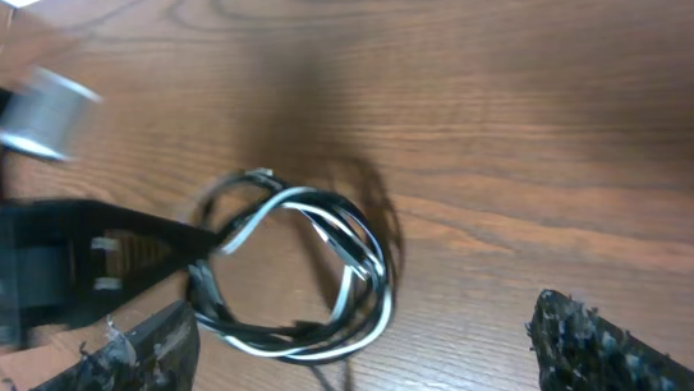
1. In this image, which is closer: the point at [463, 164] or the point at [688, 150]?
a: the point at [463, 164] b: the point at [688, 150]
b
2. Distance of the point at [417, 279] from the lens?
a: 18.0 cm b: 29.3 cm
b
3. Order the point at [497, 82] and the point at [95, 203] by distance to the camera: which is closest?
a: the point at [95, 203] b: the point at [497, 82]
a
